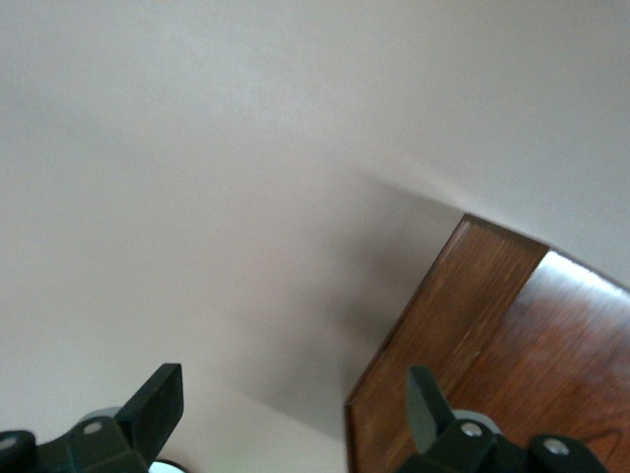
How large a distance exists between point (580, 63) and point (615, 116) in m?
0.09

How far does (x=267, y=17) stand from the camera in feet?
1.60

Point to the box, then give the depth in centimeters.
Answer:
(491, 345), 34.1 centimeters

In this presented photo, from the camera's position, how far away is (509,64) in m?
0.49

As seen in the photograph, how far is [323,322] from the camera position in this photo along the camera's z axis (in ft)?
1.87

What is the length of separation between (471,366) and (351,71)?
38.0 cm

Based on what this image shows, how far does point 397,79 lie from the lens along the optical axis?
19.58 inches

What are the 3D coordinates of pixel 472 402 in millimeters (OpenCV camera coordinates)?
(144, 151, 353)

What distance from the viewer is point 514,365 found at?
1.129 feet

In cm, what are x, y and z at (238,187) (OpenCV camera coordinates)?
(-11.1, -7.4, 53.3)

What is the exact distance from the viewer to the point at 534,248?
0.34 metres

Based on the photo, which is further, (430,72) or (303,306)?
(303,306)

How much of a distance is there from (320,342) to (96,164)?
0.41 meters

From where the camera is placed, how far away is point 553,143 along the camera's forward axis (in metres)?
0.51

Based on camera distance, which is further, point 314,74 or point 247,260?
point 247,260

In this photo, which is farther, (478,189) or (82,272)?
(82,272)

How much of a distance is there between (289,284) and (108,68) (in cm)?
38.3

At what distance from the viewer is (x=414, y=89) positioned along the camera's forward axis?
19.65 inches
